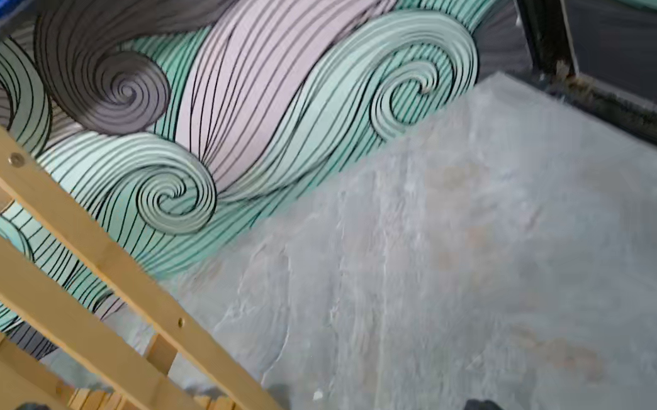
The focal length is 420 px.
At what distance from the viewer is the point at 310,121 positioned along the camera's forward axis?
526mm

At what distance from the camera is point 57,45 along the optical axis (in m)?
0.403

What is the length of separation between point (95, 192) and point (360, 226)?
0.335m

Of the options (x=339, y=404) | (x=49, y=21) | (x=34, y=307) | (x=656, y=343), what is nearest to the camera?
(x=34, y=307)

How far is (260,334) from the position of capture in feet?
1.333

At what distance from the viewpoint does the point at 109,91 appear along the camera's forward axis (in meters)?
0.443

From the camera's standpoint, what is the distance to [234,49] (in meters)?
0.458

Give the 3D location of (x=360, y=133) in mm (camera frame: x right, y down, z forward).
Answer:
(35, -84, 545)

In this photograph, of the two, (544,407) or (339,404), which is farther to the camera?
(339,404)

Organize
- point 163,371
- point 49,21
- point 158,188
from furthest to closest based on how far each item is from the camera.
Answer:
point 158,188 → point 49,21 → point 163,371

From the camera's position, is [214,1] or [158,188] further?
[158,188]

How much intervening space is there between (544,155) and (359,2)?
0.230 meters

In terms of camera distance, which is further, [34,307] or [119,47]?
[119,47]

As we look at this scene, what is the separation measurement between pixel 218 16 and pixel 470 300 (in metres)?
0.349

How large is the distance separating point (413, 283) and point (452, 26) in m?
0.292

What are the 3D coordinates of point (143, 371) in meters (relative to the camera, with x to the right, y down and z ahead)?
(-0.105, 0.088, 0.227)

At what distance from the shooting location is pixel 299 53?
0.481 meters

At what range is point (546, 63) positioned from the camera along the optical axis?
51.4 centimetres

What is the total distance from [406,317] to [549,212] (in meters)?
0.131

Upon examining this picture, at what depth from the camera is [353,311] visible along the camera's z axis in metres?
0.378

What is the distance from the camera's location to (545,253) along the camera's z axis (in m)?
0.344

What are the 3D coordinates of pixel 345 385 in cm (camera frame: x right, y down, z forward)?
(1.0, 12.7, 33.7)

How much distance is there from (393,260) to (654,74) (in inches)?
10.77
